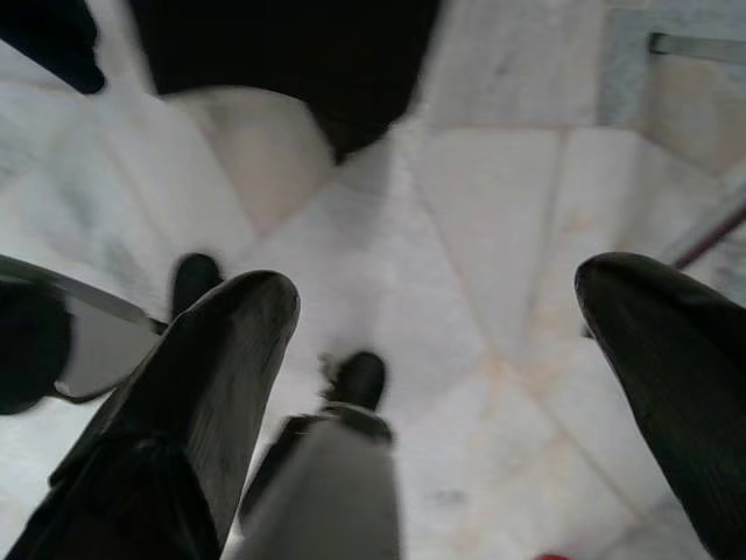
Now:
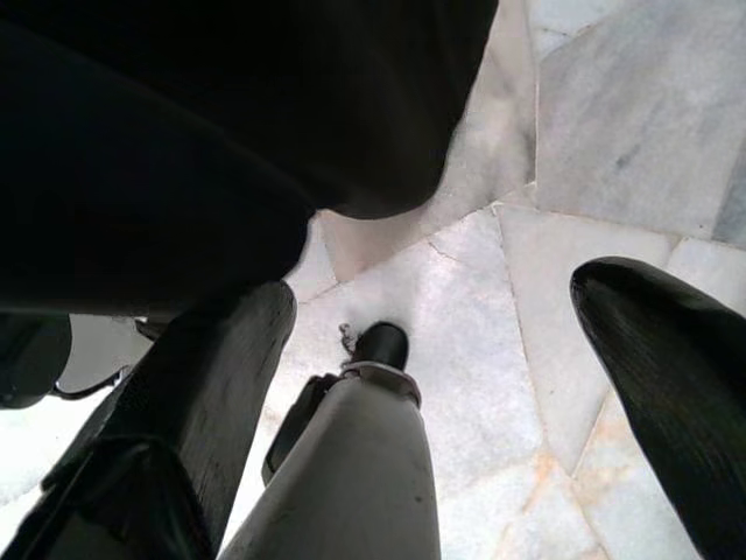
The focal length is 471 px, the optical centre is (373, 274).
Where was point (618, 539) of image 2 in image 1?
[577, 422]
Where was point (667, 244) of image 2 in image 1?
[557, 137]
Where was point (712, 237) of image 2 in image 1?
[596, 122]
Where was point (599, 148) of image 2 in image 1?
[478, 62]
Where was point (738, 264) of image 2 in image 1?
[623, 143]
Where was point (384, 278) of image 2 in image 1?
[304, 224]
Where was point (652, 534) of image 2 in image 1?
[606, 409]
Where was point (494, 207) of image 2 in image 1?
[394, 134]
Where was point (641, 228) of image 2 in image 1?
[532, 127]
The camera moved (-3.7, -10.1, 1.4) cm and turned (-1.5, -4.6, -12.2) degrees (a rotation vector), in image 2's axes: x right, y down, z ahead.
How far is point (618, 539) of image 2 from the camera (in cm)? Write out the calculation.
Match in image 1: (577, 422)
Lens distortion: small
With the camera's turn undone = (577, 422) rotated by (1.5, 4.6, 12.2) degrees = (585, 458)
Disparity in y = 458 - 539 = -81 px
Pixels from centre = 458 - 274 = 184 px
Depth = (focal length * move down - pixels from centre * move ahead) / disparity = (471 * (-10.1) - 184 * 1.4) / (-81) = (-4757.1 - 257.6) / (-81) = -5014.7 / (-81) = 61.9 cm
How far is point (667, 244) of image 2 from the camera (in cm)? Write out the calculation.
Match in image 1: (557, 137)
Lens distortion: small
With the camera's turn undone = (557, 137) rotated by (1.5, 4.6, 12.2) degrees = (631, 166)
Disparity in y = 166 - 244 = -78 px
Pixels from centre = 166 - 274 = -108 px
Depth = (focal length * move down - pixels from centre * move ahead) / disparity = (471 * (-10.1) - (-108) * 1.4) / (-78) = (-4757.1 - (-151.2)) / (-78) = -4605.9 / (-78) = 59.0 cm
